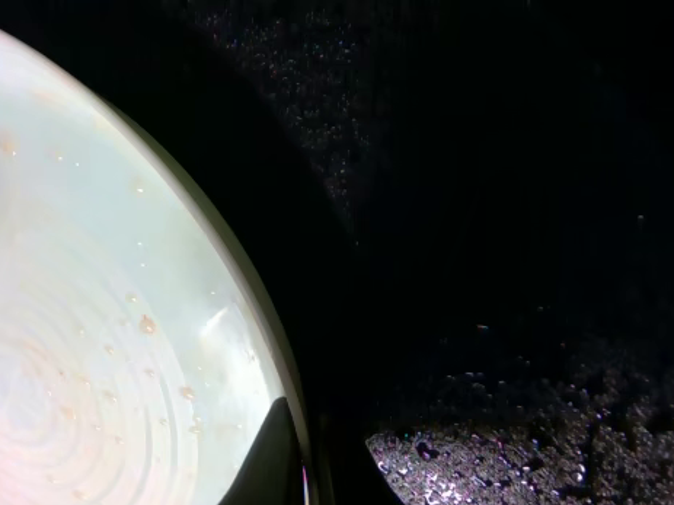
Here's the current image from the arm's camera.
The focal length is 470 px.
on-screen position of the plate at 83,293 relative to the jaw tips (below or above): Above.
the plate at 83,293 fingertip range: 59 mm.
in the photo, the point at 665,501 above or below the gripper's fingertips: Below.
